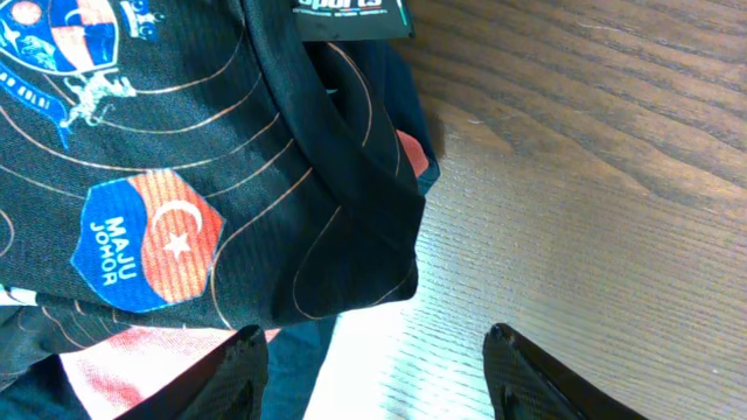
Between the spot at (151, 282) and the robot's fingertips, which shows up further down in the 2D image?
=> The robot's fingertips are further down in the 2D image.
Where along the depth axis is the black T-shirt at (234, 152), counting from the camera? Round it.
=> That's 4 in.
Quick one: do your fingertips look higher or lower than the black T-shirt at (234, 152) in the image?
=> In the image, the fingertips appear lower than the black T-shirt at (234, 152).
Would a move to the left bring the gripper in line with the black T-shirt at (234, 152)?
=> Yes
